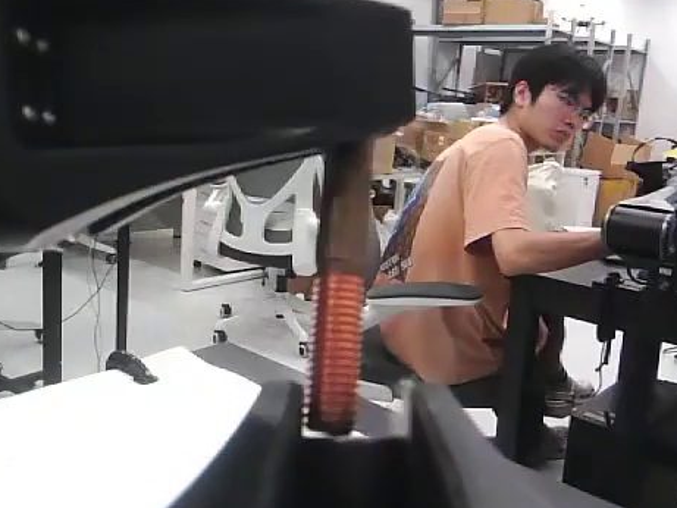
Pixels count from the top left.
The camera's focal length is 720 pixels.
Suppose a camera move to centre the cardboard box at (x=501, y=11) is too small. Which side of centre will the cardboard box at (x=501, y=11) still be on, right or left?
a) left
b) right
-> b
To push the cardboard box at (x=501, y=11) aside, should the gripper travel along the right or left part of the frame?
a) left
b) right
-> b
